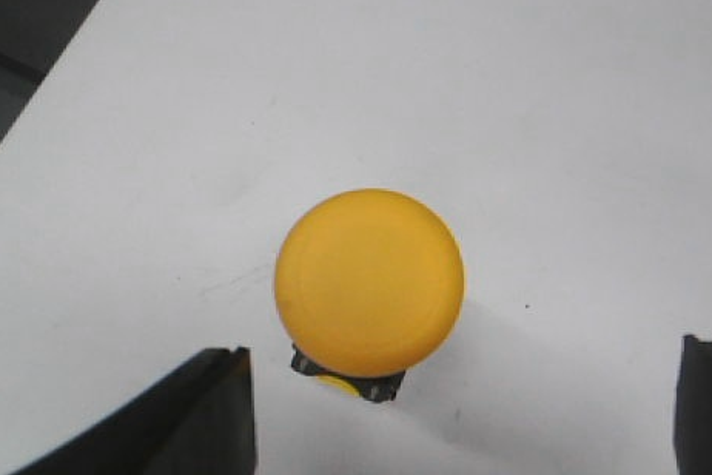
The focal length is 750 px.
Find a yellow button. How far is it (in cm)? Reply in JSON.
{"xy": [369, 282], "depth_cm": 15.2}
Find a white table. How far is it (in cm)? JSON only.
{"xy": [617, 114], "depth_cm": 25.5}
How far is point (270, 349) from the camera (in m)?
0.220
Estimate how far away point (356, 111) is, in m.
0.244
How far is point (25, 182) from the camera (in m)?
0.225
